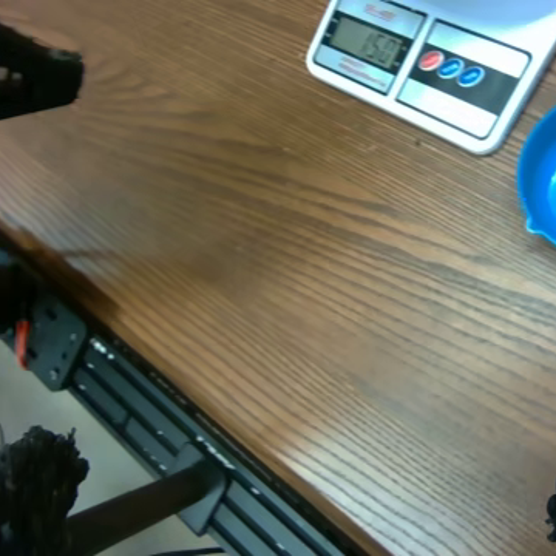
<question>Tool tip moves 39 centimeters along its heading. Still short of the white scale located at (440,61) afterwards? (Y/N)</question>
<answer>N.</answer>
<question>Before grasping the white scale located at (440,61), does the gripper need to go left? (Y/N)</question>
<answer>N.</answer>
